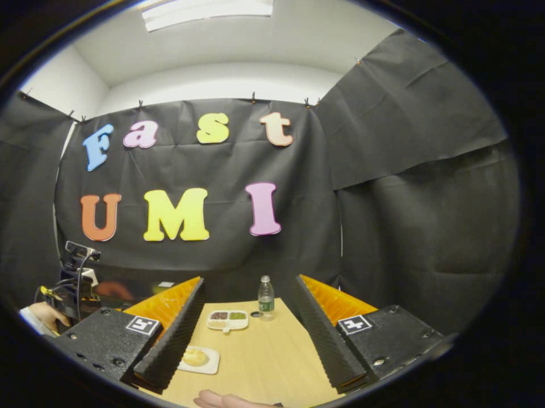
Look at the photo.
Input: Tell me the distance from the viewpoint to the point at (107, 128).
Options: 36.7 cm | 75.4 cm | 52.6 cm
Output: 75.4 cm
Input: In terms of distance from the camera, does the point at (236, 330) exceed the point at (382, 241)?
Options: Yes | No
Output: No
Input: the depth at the point at (177, 90)?
Options: 166.4 cm | 98.3 cm
Output: 98.3 cm
Input: Quick one: the point at (325, 93) or the point at (339, 273), which is farther out from the camera?
Options: the point at (339, 273) | the point at (325, 93)
Output: the point at (325, 93)
